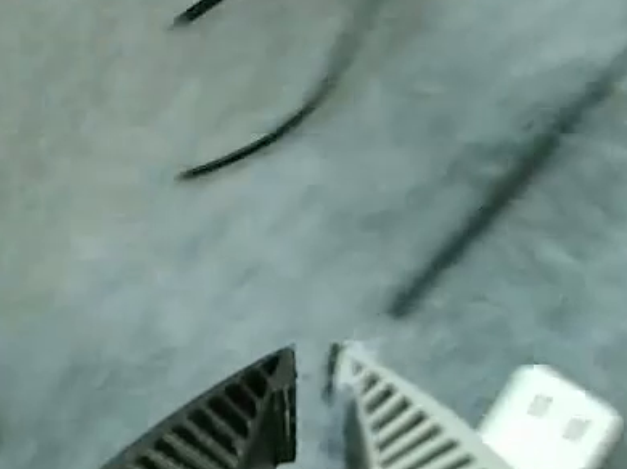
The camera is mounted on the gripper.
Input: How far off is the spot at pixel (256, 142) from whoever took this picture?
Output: 26.5 centimetres.
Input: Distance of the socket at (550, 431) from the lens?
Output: 19.7 centimetres.
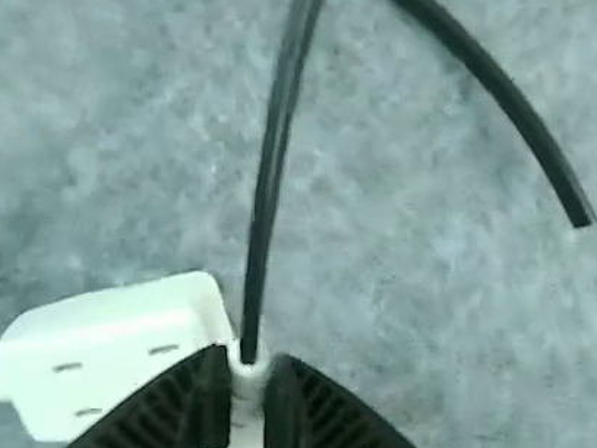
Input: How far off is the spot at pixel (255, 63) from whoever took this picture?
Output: 13.1 centimetres.
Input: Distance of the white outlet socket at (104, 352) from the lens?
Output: 13.6 centimetres.
